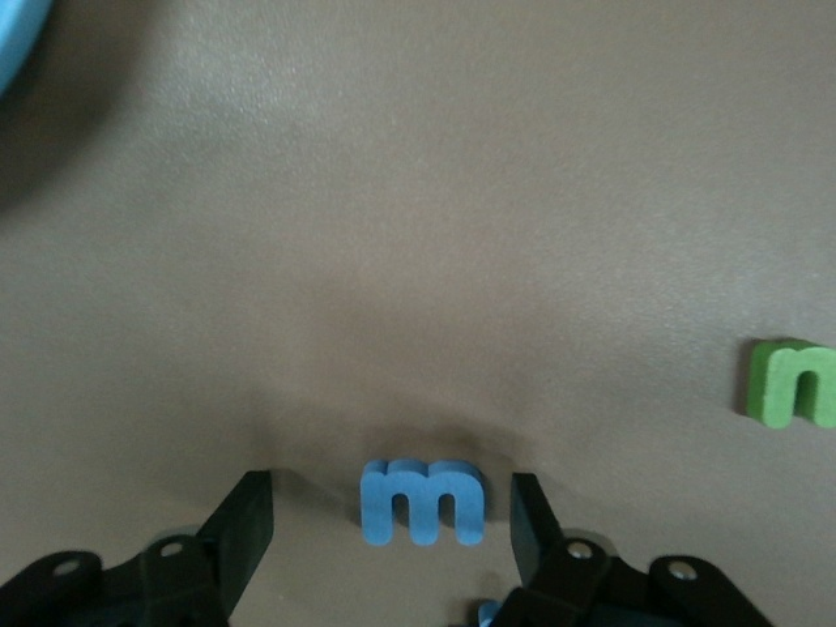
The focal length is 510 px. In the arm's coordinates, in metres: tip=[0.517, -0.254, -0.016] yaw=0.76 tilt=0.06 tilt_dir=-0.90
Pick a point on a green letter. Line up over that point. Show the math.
Green letter: pixel (790, 372)
Spot straight below the gripper: (390, 510)
Error right in the image ≈ 0.116 m
Error up in the image ≈ 0.048 m
Image right, in the arm's axes = (cos(yaw), sin(yaw)) = (cos(0.76), sin(0.76)) = (0.725, 0.689)
Image up, in the arm's axes = (-sin(yaw), cos(yaw)) = (-0.689, 0.725)
Move = error right × image right + error up × image up = 0.116 × (0.725, 0.689) + 0.048 × (-0.689, 0.725) = (0.051, 0.115) m
New position = tip + move = (0.517, -0.254) + (0.051, 0.115) = (0.568, -0.139) m
Length of the move = √(0.051² + 0.115²) = 0.126 m
Already lined up (within 0.02 m)? 0.126 ≥ 0.02, so no
